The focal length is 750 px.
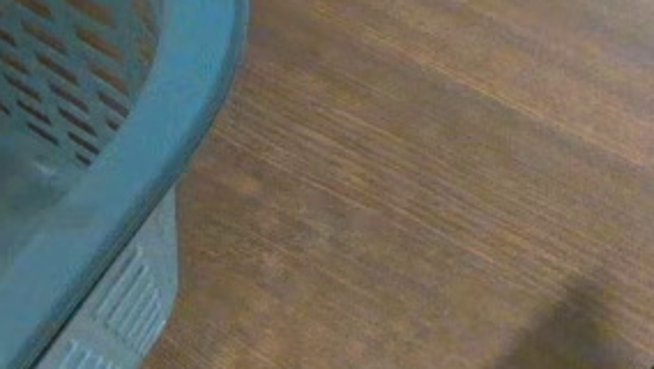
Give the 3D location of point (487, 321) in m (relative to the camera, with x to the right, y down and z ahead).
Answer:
(0.090, 0.077, 0.436)

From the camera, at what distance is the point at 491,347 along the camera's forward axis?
1.416 feet

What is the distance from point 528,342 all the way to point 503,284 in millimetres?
35

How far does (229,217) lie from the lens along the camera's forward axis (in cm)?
45.3

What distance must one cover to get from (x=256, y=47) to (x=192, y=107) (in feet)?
1.14

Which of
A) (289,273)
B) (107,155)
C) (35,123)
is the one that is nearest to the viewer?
(107,155)

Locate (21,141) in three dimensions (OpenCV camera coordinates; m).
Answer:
(-0.179, -0.025, 0.426)

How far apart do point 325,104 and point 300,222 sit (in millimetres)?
81

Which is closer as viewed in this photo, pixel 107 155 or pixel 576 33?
pixel 107 155

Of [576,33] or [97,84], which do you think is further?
[576,33]

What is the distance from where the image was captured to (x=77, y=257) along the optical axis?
14.7 centimetres

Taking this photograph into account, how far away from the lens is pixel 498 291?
1.453ft

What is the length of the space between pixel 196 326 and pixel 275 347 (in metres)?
0.05

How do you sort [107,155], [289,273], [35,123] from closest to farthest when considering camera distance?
[107,155], [35,123], [289,273]

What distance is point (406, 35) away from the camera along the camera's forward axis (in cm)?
50.6

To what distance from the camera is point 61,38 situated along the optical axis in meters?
0.29

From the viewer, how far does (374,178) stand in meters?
0.47

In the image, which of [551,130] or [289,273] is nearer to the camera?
[289,273]

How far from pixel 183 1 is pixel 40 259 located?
0.216 feet

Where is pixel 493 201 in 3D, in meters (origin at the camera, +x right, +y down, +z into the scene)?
(0.100, 0.010, 0.464)

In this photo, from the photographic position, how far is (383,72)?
494mm

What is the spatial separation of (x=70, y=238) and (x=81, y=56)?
15.6cm

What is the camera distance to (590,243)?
1.499ft
